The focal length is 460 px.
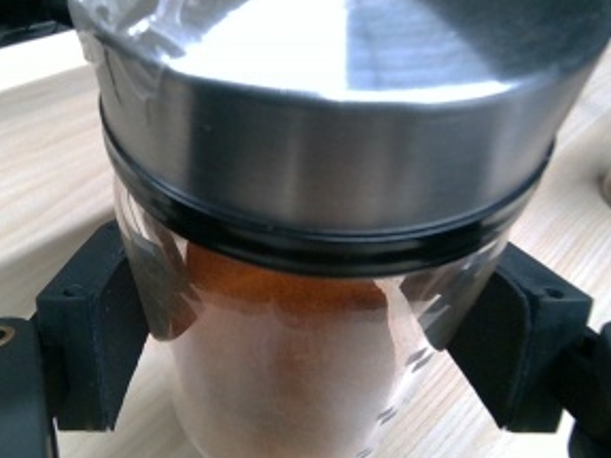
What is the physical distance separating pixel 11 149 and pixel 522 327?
0.30m

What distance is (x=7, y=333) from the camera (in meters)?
0.06

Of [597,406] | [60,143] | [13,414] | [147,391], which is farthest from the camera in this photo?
[60,143]

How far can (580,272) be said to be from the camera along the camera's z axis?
26.6 cm

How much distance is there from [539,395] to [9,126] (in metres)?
0.33

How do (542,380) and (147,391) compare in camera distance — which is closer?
(542,380)

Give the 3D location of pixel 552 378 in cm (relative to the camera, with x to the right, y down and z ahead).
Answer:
(3.9, 2.4, 7.9)

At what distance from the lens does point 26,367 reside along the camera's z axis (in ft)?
0.19

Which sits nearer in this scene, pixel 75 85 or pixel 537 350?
pixel 537 350

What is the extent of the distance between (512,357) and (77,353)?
7.1 cm

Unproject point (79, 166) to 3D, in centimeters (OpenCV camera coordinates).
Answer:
(-14.2, -3.9, 27.3)

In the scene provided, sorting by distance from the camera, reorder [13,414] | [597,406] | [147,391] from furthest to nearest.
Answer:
1. [147,391]
2. [597,406]
3. [13,414]

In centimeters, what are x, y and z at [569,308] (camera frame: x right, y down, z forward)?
(4.0, 1.2, 7.6)

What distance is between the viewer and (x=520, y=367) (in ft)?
0.26

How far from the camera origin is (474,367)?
0.300 feet

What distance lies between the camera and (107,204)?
25.5 cm

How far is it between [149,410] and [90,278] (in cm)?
12.0

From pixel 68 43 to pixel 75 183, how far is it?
20.1 cm

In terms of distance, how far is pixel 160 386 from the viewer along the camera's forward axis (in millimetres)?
180

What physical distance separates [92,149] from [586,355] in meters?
0.28

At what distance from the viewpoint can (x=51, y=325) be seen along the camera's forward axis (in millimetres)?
68

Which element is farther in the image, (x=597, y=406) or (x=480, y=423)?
(x=480, y=423)

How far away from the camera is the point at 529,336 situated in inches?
3.05
